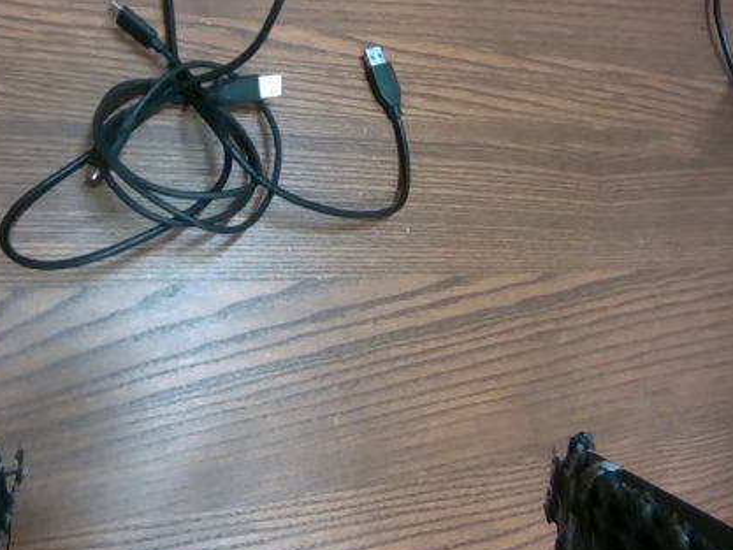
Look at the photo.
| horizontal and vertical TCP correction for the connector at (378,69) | right 5.9 cm, up 2.8 cm |
